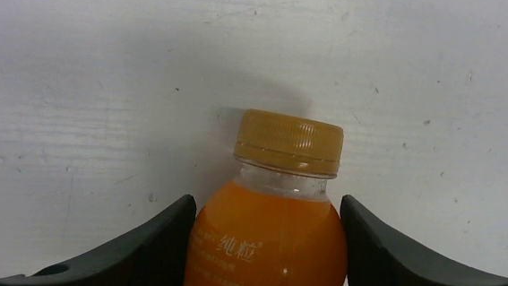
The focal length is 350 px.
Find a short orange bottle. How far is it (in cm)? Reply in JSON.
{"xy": [261, 285], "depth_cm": 10.4}
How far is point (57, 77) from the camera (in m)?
0.130
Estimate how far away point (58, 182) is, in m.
0.142
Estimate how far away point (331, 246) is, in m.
0.118
